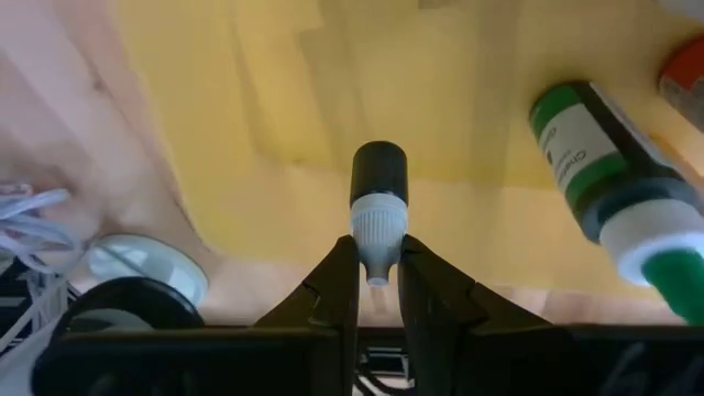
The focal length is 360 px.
Looking at the white cap at (380, 209), how wide is it? approx. 0.013 metres
Length of the white cap at (380, 209) (longest side)? approx. 0.027 metres
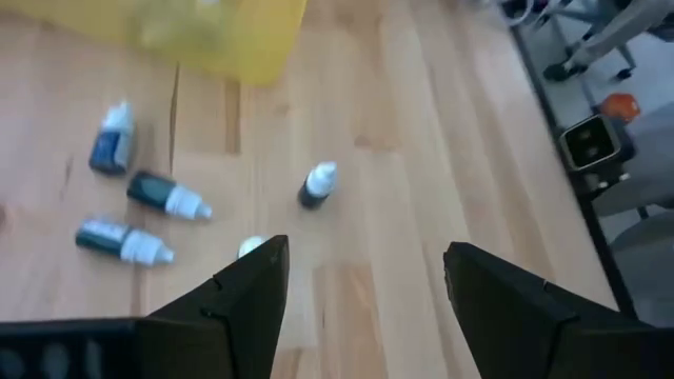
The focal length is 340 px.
Looking at the white-capped bottle at (317, 188), how wide is it? approx. 0.017 metres
